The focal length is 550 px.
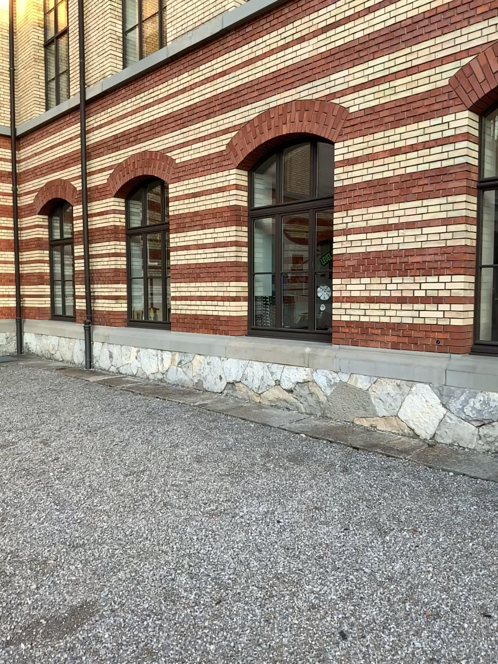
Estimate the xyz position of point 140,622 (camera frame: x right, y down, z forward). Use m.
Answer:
(-0.51, 1.41, 2.60)

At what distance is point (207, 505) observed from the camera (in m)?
3.98

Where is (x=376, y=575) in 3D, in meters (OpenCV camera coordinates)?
(0.70, 1.37, 3.00)

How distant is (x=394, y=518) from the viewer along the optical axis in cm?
373

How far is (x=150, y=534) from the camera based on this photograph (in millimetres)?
3525

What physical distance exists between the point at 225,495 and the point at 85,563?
1268 millimetres

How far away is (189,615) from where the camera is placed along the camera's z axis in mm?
2664

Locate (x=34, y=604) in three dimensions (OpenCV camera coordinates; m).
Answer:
(-1.07, 1.40, 2.75)

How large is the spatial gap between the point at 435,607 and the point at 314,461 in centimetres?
225

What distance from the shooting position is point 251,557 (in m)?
3.21

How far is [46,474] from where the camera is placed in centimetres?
451

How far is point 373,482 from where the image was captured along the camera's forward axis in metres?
4.43

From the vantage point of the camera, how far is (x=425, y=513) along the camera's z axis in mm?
3820

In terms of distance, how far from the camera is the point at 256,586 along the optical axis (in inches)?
114
